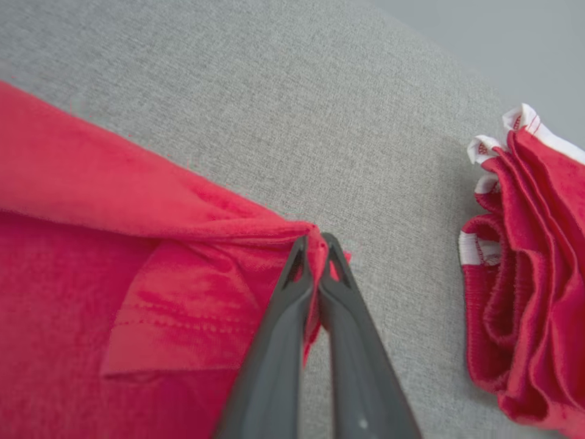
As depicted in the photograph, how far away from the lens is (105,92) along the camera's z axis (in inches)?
5.29

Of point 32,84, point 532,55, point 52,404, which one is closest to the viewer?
point 52,404

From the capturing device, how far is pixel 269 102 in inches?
6.44

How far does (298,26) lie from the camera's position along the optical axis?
7.78 inches

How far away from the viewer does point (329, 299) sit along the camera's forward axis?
0.076 metres

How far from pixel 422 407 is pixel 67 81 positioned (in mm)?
218

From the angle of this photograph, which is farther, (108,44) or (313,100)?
(313,100)

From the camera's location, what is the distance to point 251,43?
17.5 centimetres

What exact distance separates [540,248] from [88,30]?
0.771 ft

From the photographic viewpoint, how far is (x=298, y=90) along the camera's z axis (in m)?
0.174

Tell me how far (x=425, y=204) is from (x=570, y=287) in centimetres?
7.9

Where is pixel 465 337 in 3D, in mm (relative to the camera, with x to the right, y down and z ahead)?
(92, 63, 157)

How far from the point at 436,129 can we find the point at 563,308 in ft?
0.444

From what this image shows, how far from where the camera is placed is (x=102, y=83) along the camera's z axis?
0.135 meters

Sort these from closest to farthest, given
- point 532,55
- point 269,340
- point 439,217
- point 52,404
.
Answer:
point 269,340, point 52,404, point 439,217, point 532,55

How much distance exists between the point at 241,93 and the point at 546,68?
647 mm

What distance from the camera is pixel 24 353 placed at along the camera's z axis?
9.9 centimetres

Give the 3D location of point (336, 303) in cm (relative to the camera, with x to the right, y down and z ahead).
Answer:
(1.1, 2.1, 7.4)

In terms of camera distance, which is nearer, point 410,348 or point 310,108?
point 410,348

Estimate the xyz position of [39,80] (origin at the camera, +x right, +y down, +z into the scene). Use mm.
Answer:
(-108, -59, 127)

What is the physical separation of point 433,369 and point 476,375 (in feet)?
0.068

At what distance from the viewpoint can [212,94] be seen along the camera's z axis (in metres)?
0.153

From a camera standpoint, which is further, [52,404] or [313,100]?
[313,100]
